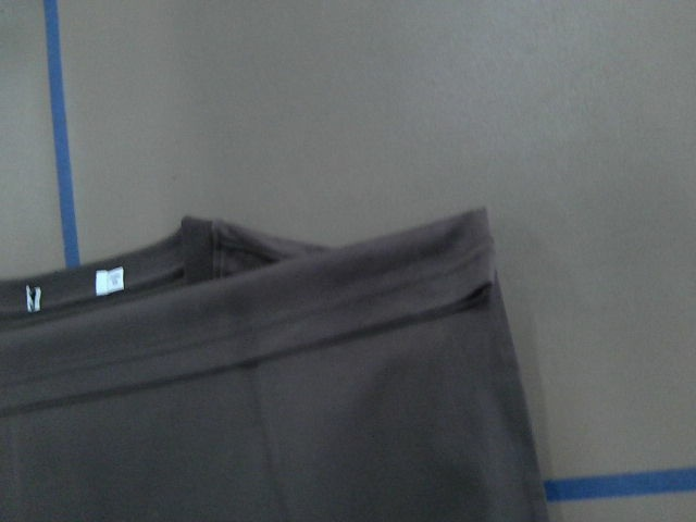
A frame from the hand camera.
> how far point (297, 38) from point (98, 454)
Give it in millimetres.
I'd say 255 millimetres.
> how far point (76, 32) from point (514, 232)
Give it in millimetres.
I'd say 289 millimetres.
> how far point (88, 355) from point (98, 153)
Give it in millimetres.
I'd say 118 millimetres.
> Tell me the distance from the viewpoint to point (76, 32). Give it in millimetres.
It's roughly 312 millimetres from the lens.
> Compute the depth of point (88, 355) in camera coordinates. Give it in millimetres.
Close to 286 millimetres.
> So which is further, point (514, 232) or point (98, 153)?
Point (98, 153) is the more distant one.
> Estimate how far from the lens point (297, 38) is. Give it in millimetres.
Its depth is about 275 millimetres.
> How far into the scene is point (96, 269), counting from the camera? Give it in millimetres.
290 millimetres.
